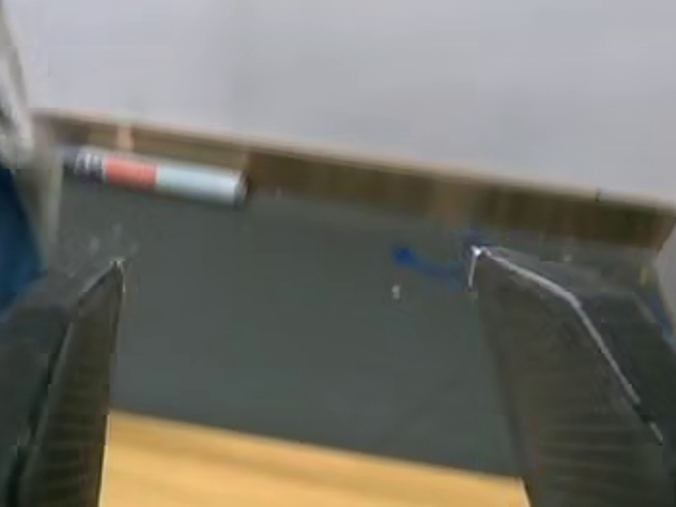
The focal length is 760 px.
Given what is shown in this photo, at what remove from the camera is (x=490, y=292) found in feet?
0.346

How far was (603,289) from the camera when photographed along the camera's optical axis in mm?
84

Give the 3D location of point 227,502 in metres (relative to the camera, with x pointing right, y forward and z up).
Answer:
(-0.042, 0.288, -0.094)

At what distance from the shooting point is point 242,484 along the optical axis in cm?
29.2

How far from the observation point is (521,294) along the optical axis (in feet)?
0.309

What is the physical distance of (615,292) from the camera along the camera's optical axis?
0.083 meters

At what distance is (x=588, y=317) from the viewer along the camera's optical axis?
7.9 cm

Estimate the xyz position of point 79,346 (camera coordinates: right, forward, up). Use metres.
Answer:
(-0.026, 0.074, -0.009)

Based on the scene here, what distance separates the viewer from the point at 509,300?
0.322ft

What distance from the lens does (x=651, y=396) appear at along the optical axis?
7.0 cm

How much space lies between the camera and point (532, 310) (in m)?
0.090
